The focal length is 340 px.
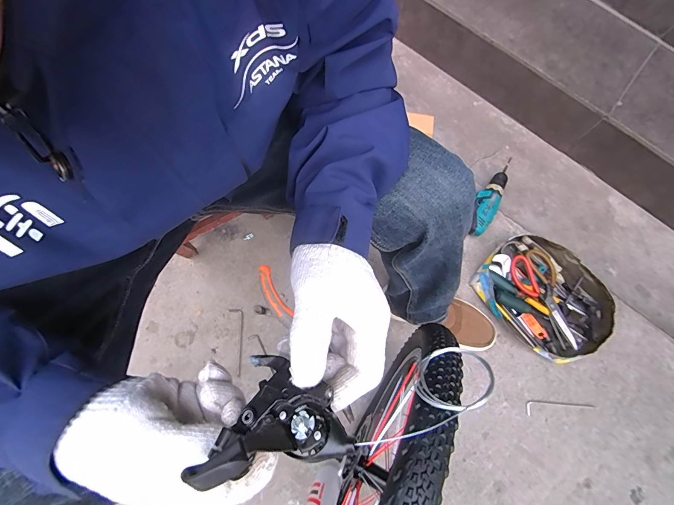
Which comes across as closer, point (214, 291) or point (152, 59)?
point (152, 59)

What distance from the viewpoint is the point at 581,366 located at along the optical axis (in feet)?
2.584

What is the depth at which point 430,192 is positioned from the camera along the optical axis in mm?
350

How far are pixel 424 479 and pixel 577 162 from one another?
97.7cm

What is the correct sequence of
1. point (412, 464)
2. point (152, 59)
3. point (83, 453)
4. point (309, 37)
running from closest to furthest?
point (152, 59)
point (83, 453)
point (309, 37)
point (412, 464)

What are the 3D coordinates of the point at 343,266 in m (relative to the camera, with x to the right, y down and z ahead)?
(0.005, 0.011, 0.264)

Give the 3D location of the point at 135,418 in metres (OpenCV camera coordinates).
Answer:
(-0.134, 0.110, 0.224)

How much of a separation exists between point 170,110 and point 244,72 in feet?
0.224

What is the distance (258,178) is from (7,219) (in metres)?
0.258

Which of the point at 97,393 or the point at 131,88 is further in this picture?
the point at 97,393

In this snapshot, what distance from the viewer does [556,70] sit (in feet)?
2.706

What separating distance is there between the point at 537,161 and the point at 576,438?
2.274 feet

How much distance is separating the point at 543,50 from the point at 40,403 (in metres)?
1.127

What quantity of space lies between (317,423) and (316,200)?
174 millimetres

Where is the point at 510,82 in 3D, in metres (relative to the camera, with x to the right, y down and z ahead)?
(0.473, -0.461, 0.917)

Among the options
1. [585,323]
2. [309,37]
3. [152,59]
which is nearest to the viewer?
[152,59]

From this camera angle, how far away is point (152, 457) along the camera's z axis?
0.734 ft

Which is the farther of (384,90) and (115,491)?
(384,90)

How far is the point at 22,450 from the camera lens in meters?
0.217

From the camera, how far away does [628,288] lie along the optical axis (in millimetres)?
838

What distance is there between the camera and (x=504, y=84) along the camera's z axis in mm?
932

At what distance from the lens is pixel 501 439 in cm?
75.6

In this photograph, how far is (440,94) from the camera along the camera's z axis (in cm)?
99.7
